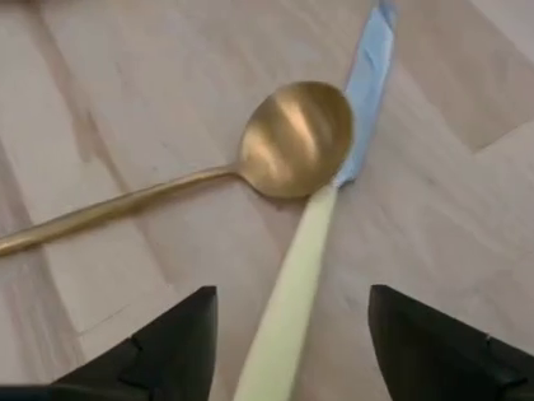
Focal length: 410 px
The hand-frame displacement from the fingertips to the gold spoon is 0.01 m right, 0.03 m up and 0.08 m forward.
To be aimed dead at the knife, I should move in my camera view down.
